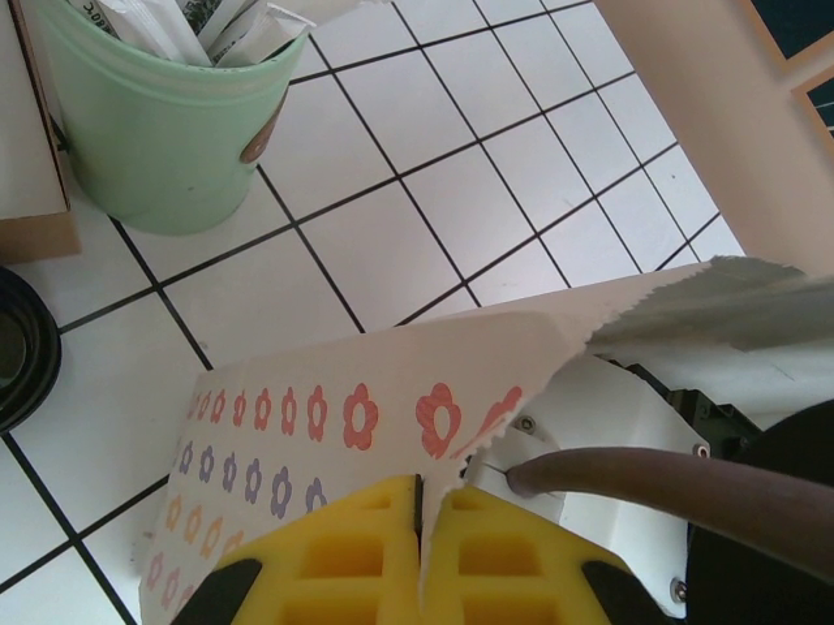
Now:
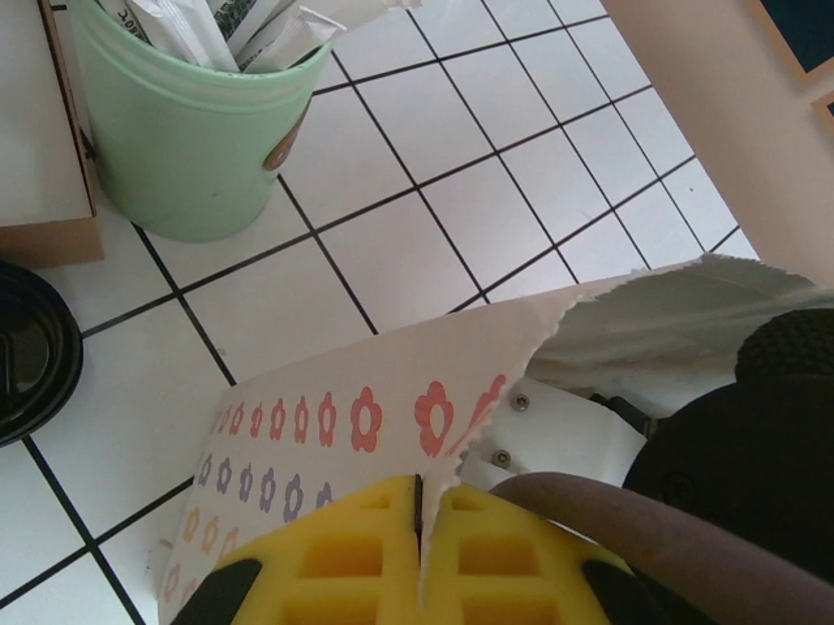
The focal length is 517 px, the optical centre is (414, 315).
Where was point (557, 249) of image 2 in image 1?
[539, 237]
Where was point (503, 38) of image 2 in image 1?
[486, 24]
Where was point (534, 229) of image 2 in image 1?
[517, 218]
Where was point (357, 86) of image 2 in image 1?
[337, 74]
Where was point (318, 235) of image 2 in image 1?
[299, 226]
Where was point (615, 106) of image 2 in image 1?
[598, 92]
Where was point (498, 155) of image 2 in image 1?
[480, 143]
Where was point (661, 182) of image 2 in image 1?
[643, 170]
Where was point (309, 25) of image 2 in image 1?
[278, 21]
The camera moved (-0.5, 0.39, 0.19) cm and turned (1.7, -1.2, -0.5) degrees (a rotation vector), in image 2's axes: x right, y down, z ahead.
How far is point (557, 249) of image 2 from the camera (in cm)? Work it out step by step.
In image 1: (539, 237)
Lens distortion: small
Without the rotation = (539, 237) rotated by (-1.7, 1.2, 0.5) degrees = (551, 253)
Parallax in x = 551 - 557 = -6 px, too small to triangulate
Depth by eye ≈ 46.6 cm
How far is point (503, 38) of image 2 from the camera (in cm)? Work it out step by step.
In image 1: (486, 24)
Lens distortion: small
Without the rotation = (486, 24) rotated by (-1.7, 1.2, 0.5) degrees = (498, 44)
Parallax in y = 44 - 38 = 6 px, too small to triangulate
Depth by eye ≈ 51.7 cm
